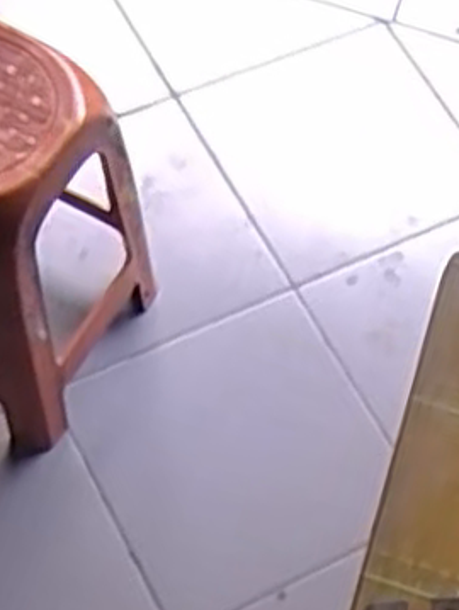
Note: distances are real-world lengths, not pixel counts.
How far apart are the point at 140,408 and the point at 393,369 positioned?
1.178 feet

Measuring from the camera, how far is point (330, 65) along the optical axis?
1.824 meters

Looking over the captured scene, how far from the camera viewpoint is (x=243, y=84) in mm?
1814

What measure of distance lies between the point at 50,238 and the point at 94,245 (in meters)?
0.066

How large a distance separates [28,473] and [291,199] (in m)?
0.584

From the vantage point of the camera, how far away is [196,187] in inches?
67.87

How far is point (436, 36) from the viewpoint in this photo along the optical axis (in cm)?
185.6

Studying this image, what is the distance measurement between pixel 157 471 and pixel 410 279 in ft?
1.544

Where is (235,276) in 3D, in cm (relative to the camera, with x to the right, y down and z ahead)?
(0.9, -4.1, 167.2)

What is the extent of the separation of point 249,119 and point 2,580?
0.811 meters

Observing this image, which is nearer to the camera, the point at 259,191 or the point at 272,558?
the point at 272,558

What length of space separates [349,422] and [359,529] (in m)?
0.153

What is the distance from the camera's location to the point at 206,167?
1738 millimetres

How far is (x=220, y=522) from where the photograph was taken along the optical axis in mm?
1470

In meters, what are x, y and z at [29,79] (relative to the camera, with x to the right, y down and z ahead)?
(-0.215, -0.241, 1.242)

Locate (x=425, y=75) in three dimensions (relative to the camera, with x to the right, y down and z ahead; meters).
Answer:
(0.315, -0.365, 1.832)

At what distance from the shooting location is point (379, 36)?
188.1 centimetres

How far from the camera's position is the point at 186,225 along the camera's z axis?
67.04 inches

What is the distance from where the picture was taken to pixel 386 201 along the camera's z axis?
66.75 inches
